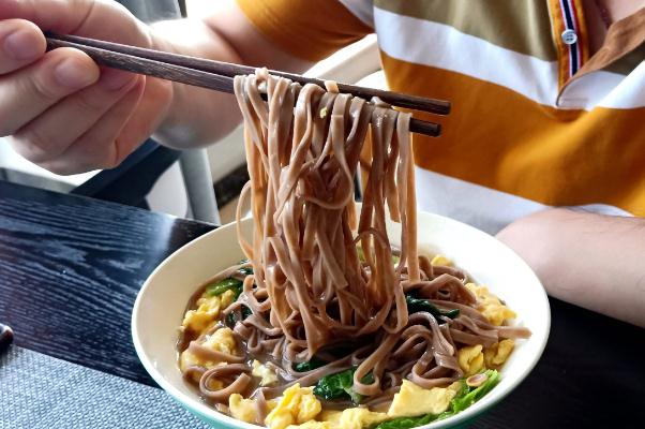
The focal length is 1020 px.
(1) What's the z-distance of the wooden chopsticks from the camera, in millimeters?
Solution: About 488 millimetres from the camera.
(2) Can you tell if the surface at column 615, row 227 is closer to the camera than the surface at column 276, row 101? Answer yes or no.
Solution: No
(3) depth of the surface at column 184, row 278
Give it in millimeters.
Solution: 547 millimetres from the camera.
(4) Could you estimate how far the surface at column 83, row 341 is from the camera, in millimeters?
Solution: 566 millimetres or so.
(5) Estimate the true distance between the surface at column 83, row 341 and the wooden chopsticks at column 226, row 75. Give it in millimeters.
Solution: Around 180 millimetres.
